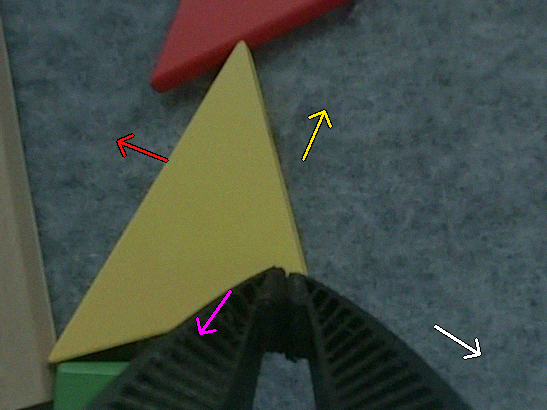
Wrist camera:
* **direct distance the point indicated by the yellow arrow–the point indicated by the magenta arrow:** 6.8 centimetres
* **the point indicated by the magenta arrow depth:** 10.0 centimetres
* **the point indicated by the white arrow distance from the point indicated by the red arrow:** 10.9 centimetres
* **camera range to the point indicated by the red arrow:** 14.8 centimetres
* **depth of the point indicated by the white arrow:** 12.7 centimetres
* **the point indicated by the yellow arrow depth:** 14.0 centimetres
